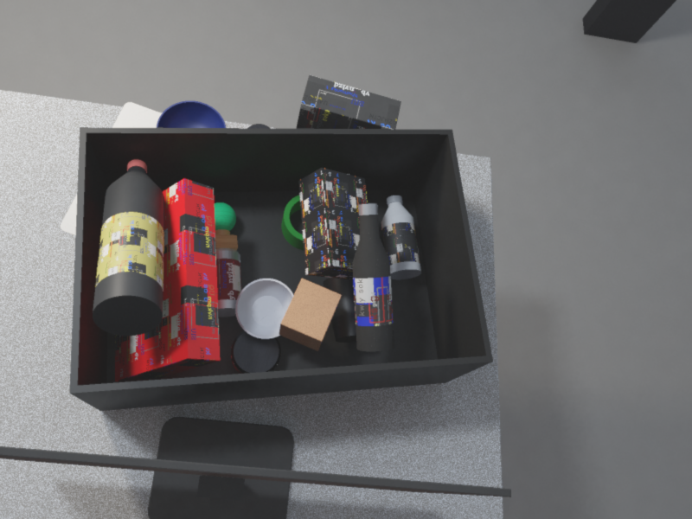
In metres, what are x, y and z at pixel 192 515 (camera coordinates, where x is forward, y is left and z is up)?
(0.995, 0.244, -0.407)

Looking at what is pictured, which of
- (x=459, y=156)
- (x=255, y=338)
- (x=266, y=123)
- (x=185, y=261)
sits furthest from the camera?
(x=266, y=123)

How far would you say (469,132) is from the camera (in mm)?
2347

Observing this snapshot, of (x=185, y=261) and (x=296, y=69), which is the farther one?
(x=296, y=69)

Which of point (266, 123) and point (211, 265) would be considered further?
point (266, 123)

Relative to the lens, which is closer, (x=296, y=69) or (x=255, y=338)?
(x=255, y=338)

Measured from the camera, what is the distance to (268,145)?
1044 millimetres

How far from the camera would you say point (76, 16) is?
2210 millimetres

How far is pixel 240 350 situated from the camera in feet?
3.497

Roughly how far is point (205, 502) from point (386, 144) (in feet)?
2.175

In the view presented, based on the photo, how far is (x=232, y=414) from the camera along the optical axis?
3.498ft

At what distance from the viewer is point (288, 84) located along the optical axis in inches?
89.56

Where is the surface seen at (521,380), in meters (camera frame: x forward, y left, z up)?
(2.060, -0.576, -0.397)

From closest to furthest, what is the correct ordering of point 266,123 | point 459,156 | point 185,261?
point 185,261
point 459,156
point 266,123

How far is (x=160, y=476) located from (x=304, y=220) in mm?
474

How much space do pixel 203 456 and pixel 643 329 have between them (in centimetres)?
174.0

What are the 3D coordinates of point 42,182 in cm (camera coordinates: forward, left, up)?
(114.1, 55.2, 14.1)

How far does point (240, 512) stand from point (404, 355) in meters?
0.389

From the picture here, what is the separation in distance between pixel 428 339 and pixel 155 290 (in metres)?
0.539

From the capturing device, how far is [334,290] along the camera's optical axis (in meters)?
1.095

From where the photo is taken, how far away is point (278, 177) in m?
1.160

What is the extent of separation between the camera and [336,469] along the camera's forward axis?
1068 mm

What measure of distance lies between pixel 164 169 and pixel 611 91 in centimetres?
207.8
